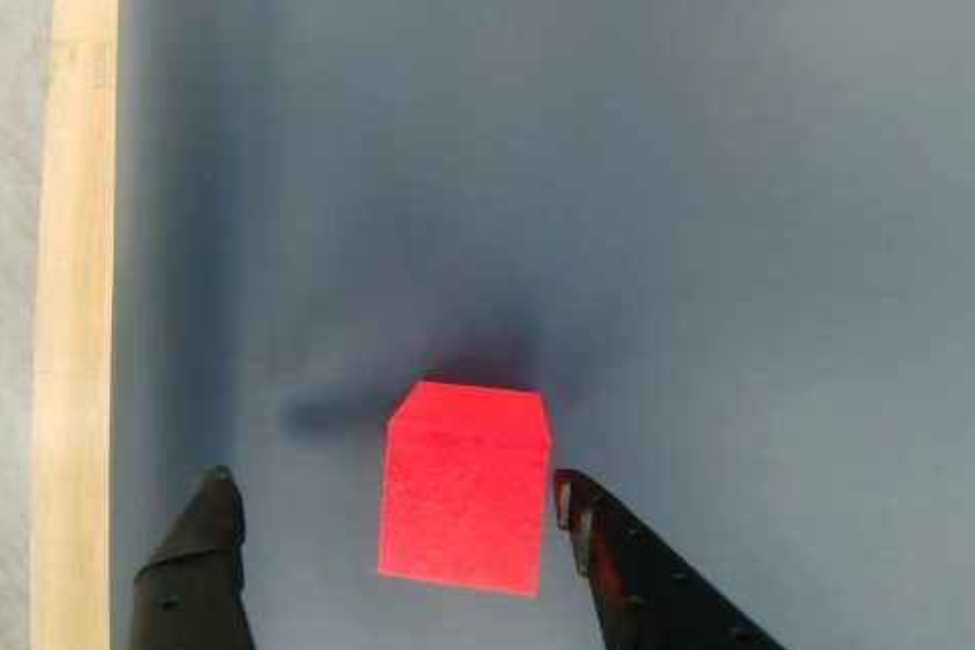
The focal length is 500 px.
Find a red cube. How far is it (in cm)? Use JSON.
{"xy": [464, 484], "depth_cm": 11.2}
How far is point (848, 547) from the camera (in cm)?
15.4
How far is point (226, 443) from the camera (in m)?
0.158
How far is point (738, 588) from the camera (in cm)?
15.7
